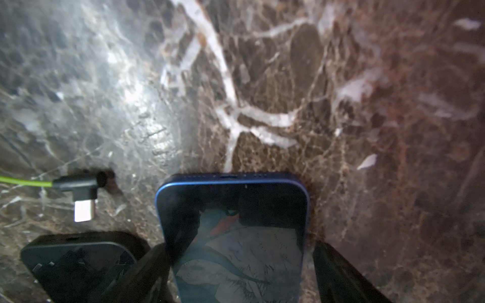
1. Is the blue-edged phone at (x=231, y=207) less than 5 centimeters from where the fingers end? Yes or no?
yes
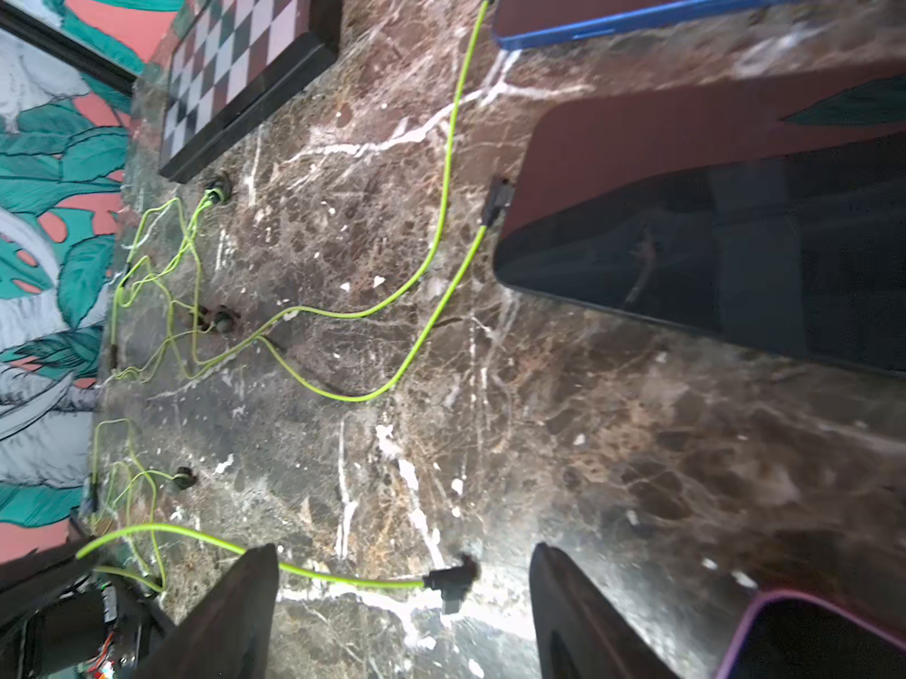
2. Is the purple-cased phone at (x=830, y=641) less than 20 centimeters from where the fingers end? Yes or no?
yes
